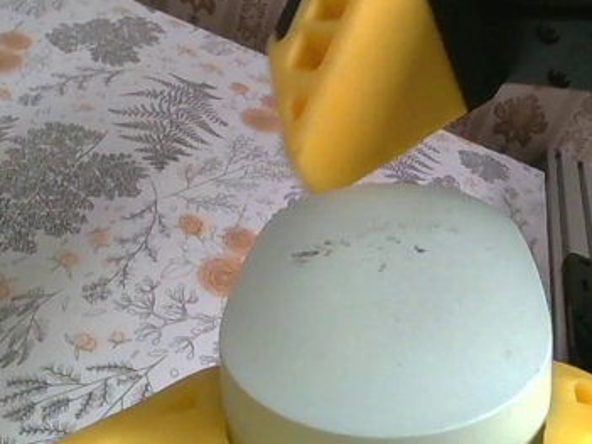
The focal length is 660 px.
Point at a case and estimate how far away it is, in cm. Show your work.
Position in the image: (390, 341)
Edges: (221, 376), (550, 376)
Size in the image = 550 − 221 = 329 px
True size ≈ 3.5 cm
Depth = focal length × true size ÷ size in the image = 660 × 3.5 ÷ 329 = 7.0 cm
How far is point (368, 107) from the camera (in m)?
0.150
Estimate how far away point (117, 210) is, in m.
0.482
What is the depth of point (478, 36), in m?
0.180
